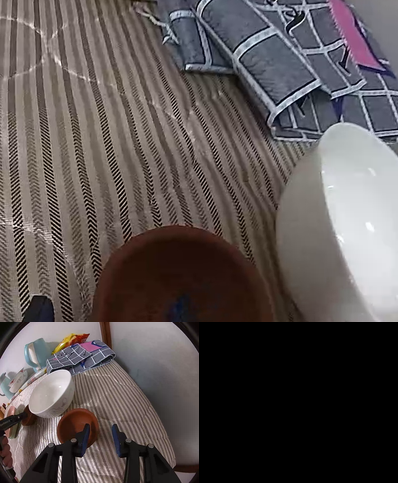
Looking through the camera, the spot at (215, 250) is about 0.136 metres away.
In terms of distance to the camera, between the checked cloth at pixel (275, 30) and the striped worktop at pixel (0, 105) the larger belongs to the checked cloth.
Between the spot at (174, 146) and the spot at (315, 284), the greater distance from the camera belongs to the spot at (174, 146).
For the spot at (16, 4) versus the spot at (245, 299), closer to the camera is the spot at (245, 299).
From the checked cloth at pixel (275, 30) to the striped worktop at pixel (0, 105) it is 0.168 metres.
